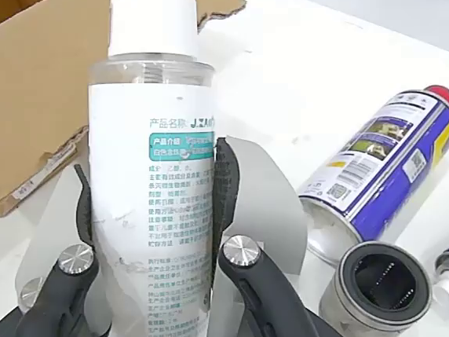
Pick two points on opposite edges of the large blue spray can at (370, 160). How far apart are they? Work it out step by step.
Actual size ≈ 6.3 cm
Edges: (349, 139), (408, 198)
Size in pixels = sqrt((408 - 349)^2 + (198 - 139)^2) = 83 px
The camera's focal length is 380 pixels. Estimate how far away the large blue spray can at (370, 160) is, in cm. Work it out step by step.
Depth = focal length * actual size / size in pixels = 380 * 6.3 / 83 = 28.8 cm
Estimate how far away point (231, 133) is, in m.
0.406
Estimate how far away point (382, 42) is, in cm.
46.6
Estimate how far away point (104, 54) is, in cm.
25.8
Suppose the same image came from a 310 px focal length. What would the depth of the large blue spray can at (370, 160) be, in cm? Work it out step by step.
Depth = focal length * actual size / size in pixels = 310 * 6.3 / 83 = 23.5 cm
